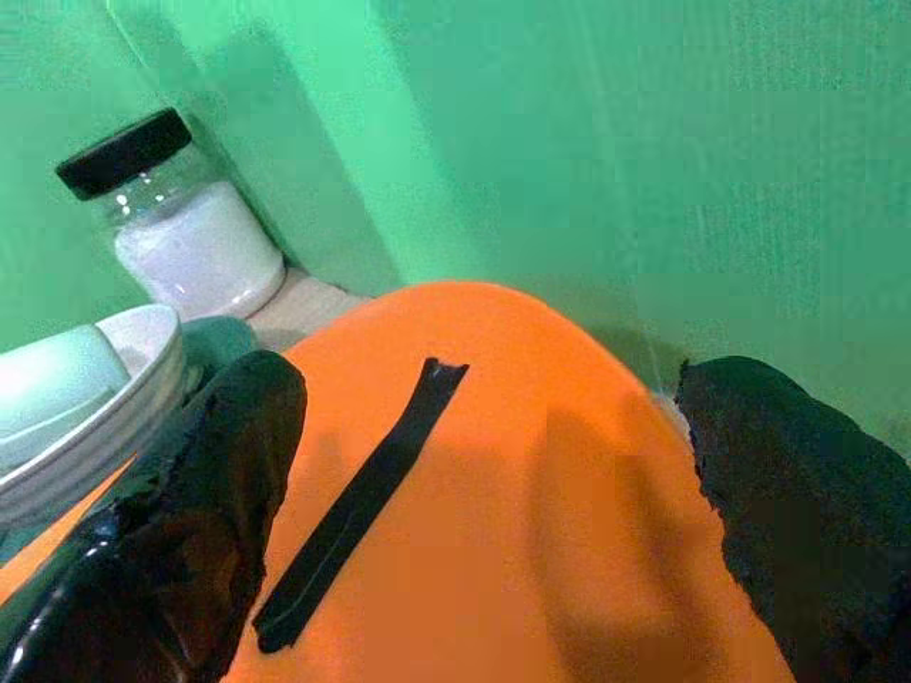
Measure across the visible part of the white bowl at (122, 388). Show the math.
Physical span ≈ 13.1 cm
Endpoints: (39, 522), (172, 308)
Span in the image = √((172 - 39)² + (522 - 308)²) = 252 px
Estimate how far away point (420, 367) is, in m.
0.191
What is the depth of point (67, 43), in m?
0.447
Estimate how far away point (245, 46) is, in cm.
30.3
